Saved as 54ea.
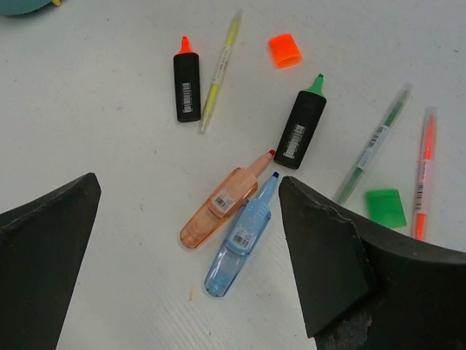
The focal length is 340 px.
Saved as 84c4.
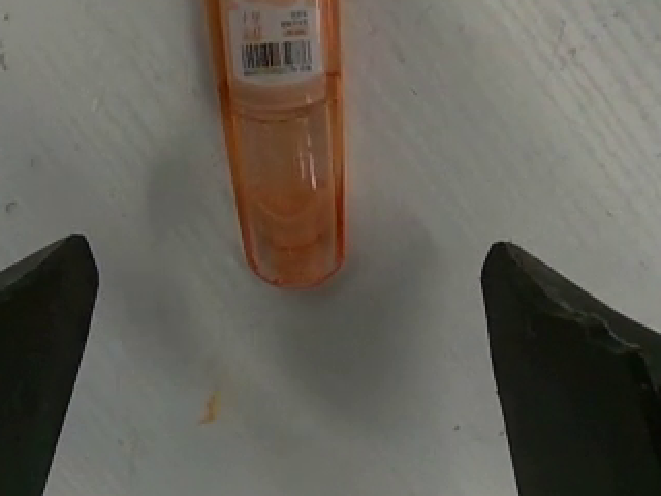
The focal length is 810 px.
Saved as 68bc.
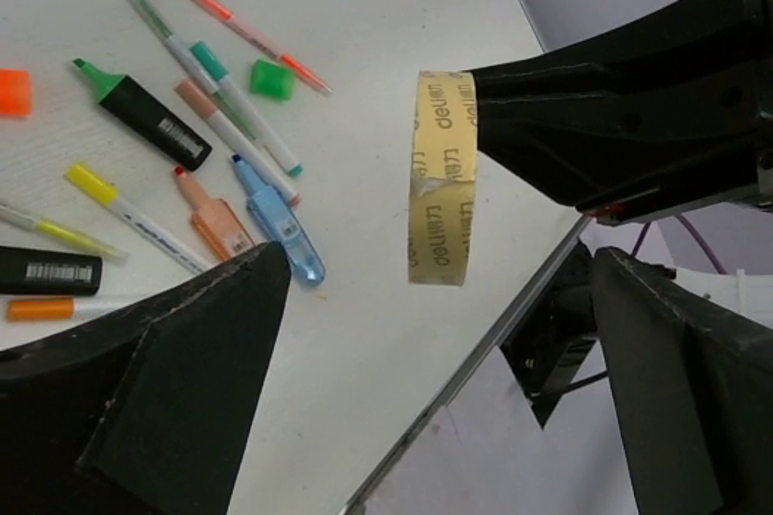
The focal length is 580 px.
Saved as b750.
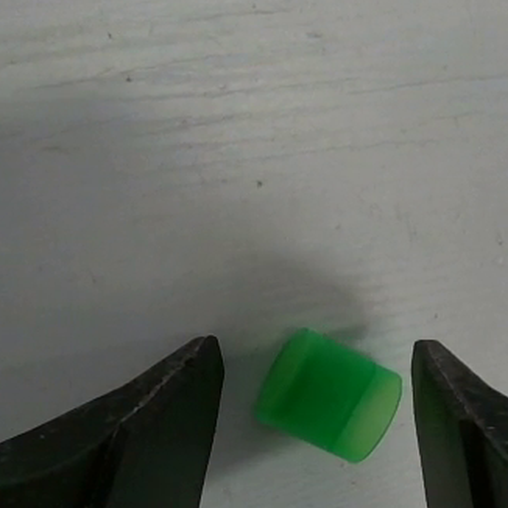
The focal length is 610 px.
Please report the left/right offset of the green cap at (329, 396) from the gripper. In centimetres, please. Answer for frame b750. I'd say 0.4 centimetres right.
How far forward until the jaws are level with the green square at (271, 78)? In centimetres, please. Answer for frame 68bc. Around 27.8 centimetres forward.
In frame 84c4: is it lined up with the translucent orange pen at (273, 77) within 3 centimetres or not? Yep
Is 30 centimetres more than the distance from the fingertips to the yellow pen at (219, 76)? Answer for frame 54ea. Yep
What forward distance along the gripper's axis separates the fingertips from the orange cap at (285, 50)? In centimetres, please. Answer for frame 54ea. 21.2 centimetres or so.
